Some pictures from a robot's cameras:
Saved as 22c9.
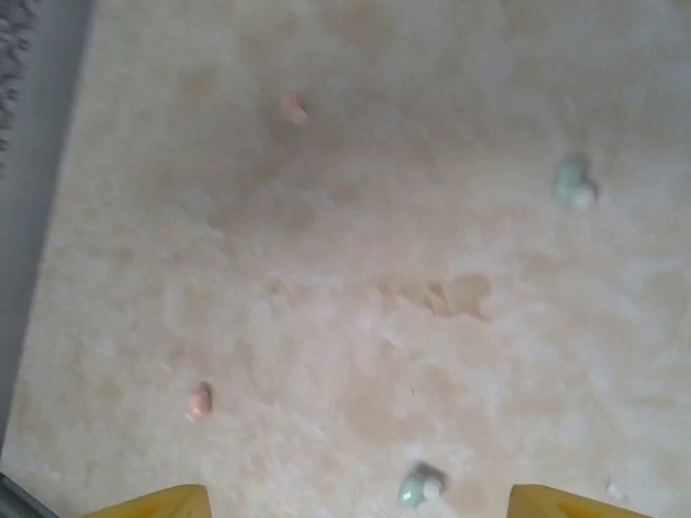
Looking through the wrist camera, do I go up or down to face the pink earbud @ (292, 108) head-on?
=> up
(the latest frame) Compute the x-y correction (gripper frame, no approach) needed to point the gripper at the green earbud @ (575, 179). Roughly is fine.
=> 117 millimeters to the right, 10 millimeters up
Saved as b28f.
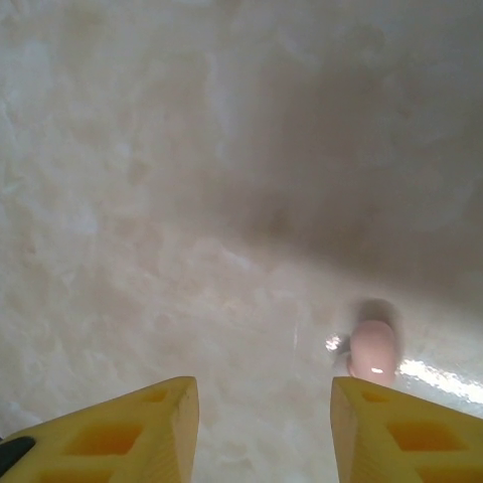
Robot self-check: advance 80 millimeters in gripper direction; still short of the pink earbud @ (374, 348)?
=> nope
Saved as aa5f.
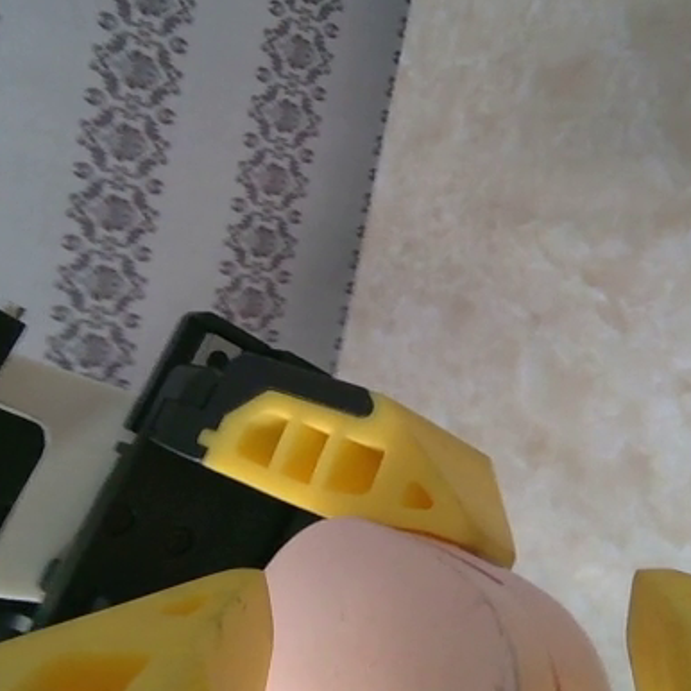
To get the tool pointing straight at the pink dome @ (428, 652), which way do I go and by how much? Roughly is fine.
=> 3 millimeters to the left, 9 millimeters down
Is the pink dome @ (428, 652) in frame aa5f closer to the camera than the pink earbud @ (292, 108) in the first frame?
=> yep
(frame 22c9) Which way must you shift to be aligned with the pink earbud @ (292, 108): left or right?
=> left
